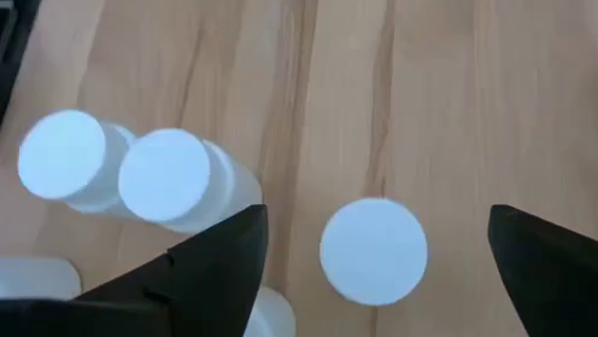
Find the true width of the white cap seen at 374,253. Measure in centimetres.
About 3.3 cm
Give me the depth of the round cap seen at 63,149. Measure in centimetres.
About 14.6 cm
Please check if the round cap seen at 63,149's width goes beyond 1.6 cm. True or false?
True
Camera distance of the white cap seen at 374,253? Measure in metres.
About 0.125 m
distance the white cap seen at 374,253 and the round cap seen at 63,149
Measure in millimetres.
About 122 mm
